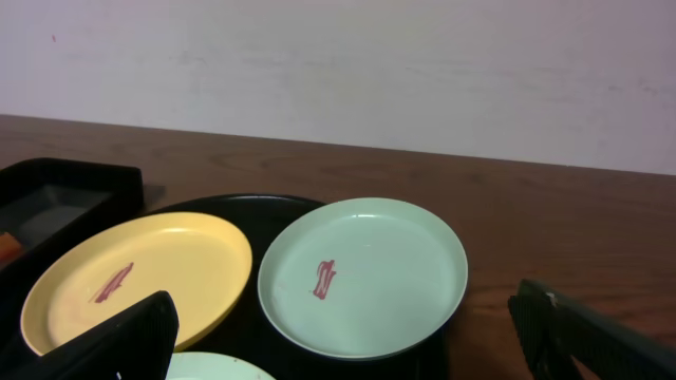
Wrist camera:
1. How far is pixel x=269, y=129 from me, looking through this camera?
64.4 centimeters
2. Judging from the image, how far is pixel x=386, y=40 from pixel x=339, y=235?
33.2 centimeters
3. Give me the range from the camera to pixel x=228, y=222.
37.6 centimeters
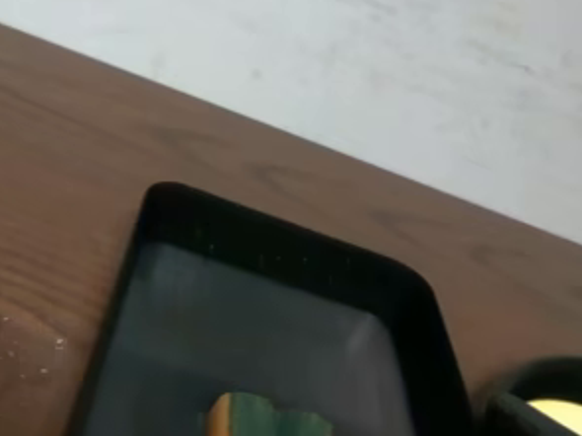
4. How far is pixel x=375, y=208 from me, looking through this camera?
57.0 centimeters
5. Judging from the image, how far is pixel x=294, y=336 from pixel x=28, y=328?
15.4 centimeters
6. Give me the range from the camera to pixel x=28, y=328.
30.3 centimeters
